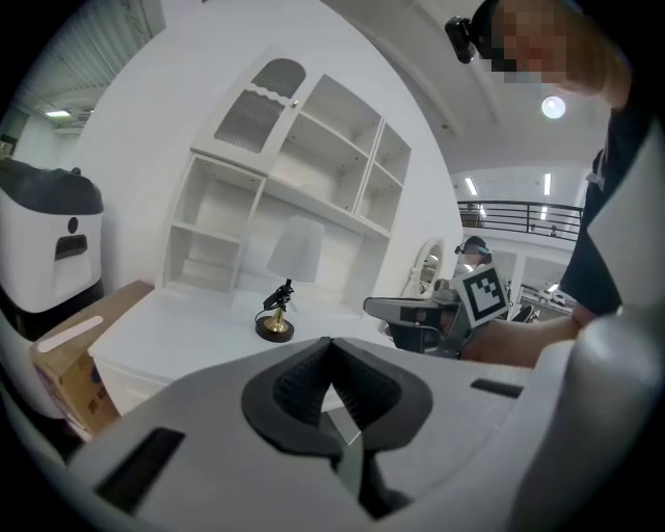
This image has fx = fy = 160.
Operator: Locate a lamp with one point.
Robot: 277,313
